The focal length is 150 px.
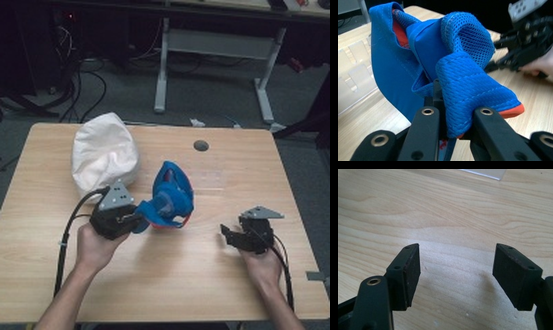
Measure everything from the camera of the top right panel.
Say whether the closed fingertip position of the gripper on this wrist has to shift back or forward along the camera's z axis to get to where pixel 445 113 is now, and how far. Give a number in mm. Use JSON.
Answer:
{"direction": "back", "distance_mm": 31}

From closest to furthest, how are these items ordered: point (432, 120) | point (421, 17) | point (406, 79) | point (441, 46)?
point (432, 120) < point (441, 46) < point (406, 79) < point (421, 17)

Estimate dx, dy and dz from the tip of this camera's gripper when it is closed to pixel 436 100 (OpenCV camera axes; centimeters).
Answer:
(-0.6, 0.4, -3.0)

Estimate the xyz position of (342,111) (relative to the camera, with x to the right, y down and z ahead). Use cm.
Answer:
(-17.4, 5.3, 23.3)

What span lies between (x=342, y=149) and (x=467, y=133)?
20.9 centimetres

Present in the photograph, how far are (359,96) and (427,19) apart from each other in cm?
37.3

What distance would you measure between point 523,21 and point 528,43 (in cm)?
4.2

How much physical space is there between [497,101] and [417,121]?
46 millimetres

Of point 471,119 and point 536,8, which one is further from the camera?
point 536,8

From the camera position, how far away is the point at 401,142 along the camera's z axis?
64 millimetres

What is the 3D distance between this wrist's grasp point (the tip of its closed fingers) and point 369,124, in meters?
0.178

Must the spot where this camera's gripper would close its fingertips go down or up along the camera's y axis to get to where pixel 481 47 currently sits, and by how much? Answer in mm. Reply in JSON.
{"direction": "up", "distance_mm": 30}

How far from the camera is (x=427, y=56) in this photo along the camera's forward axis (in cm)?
10.4

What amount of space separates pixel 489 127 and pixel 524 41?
0.258 metres

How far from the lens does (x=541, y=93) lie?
316 mm

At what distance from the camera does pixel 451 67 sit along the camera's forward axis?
8.1 cm

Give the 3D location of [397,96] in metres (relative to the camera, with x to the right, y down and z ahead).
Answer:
(-0.055, 0.019, 0.164)

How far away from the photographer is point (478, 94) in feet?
0.262

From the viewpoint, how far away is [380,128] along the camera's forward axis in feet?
0.733

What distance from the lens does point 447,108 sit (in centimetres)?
7.8

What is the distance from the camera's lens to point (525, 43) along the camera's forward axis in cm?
27.0

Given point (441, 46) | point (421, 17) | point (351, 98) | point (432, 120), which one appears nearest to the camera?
point (432, 120)

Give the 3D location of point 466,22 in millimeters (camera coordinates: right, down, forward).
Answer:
(13, -36, 92)

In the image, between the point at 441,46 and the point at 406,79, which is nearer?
the point at 441,46

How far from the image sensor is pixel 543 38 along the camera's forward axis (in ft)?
0.829

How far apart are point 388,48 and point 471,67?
0.099 metres

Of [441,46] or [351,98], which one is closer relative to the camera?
[441,46]
